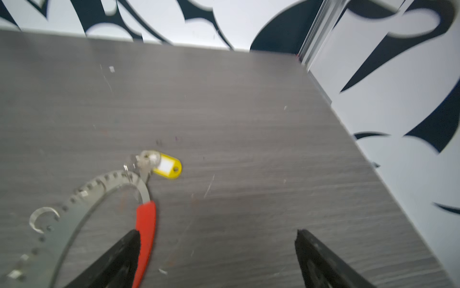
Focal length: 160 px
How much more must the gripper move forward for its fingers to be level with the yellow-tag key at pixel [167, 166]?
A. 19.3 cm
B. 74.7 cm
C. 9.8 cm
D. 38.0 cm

C

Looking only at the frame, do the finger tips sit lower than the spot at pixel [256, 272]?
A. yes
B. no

B

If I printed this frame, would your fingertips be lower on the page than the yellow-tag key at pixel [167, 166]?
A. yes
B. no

A

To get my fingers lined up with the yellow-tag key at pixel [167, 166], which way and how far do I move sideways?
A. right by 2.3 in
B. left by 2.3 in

B

